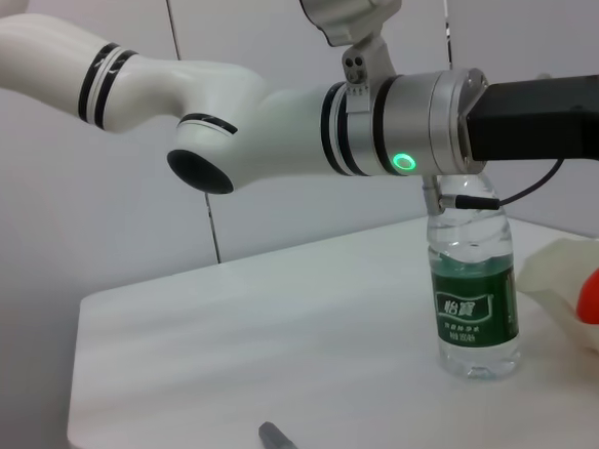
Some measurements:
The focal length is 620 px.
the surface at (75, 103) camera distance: 18 in
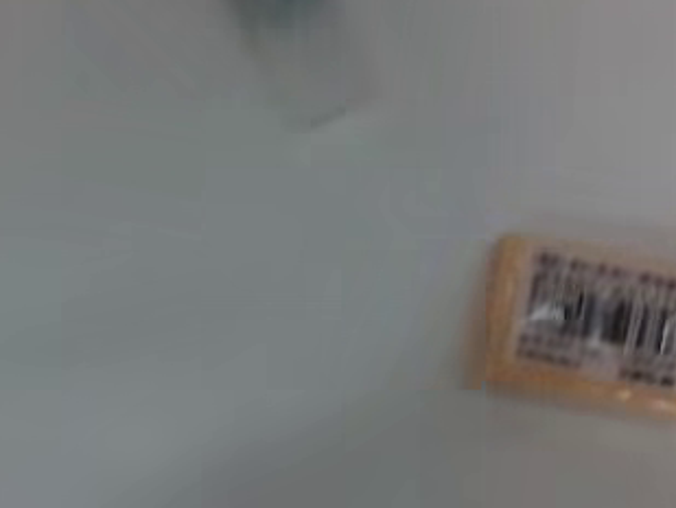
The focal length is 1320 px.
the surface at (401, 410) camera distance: 8 in
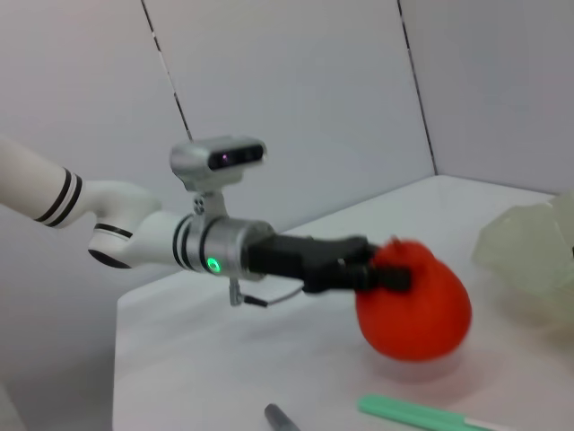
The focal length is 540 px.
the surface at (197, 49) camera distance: 34 in
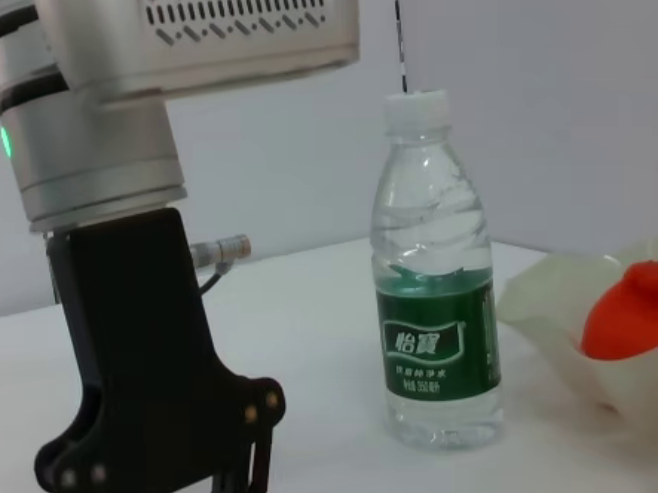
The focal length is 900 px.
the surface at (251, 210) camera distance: 37 in
